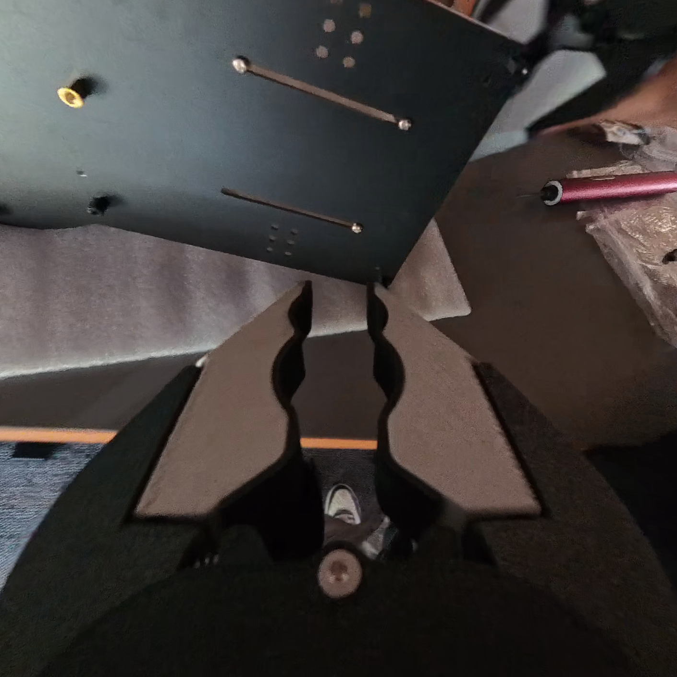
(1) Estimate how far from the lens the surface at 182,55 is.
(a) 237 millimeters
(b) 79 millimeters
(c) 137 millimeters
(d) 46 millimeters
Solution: (c)
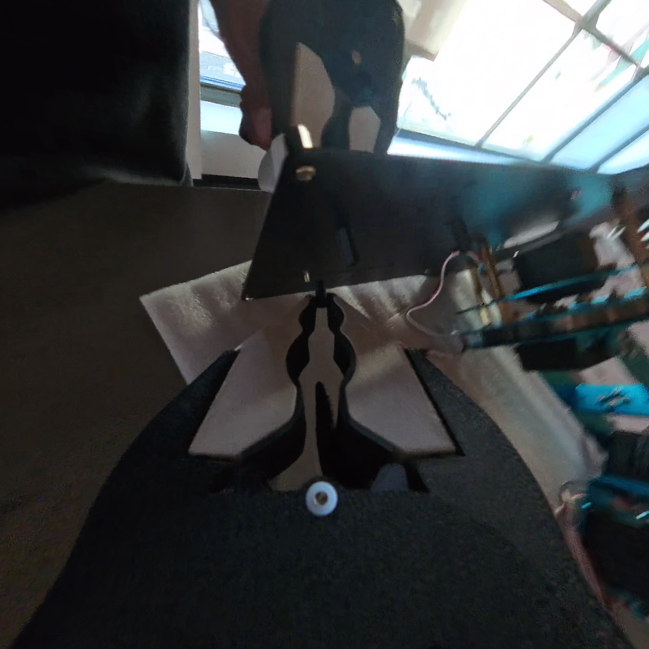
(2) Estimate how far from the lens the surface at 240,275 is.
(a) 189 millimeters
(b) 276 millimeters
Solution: (a)
